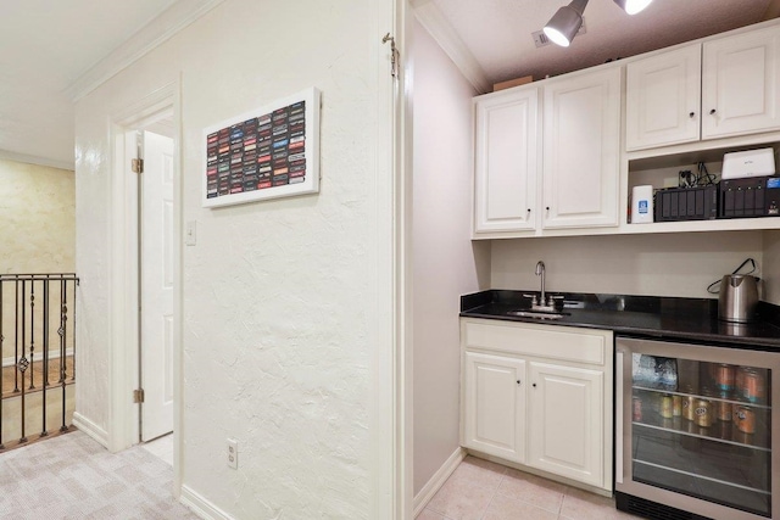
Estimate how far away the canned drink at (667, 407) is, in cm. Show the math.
Edges: (667, 395), (667, 418)
Physical size ~ 12.0 cm
Apparent size = 418 - 395 = 23 px
Focal length ~ 350 px
Distance = focal length * physical size / apparent size = 350 * 12.0 / 23 = 182.6 cm
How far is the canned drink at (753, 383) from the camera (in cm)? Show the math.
Edges: (750, 368), (750, 402)
Physical size ~ 15.2 cm
Apparent size = 402 - 368 = 34 px
Distance = focal length * physical size / apparent size = 350 * 15.2 / 34 = 156.5 cm
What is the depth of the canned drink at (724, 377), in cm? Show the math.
Edges: (724, 364), (724, 391)
Physical size ~ 12.6 cm
Apparent size = 391 - 364 = 27 px
Distance = focal length * physical size / apparent size = 350 * 12.6 / 27 = 163.3 cm
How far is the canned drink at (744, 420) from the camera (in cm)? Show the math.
Edges: (744, 406), (744, 433)
Physical size ~ 12.4 cm
Apparent size = 433 - 406 = 27 px
Distance = focal length * physical size / apparent size = 350 * 12.4 / 27 = 160.7 cm
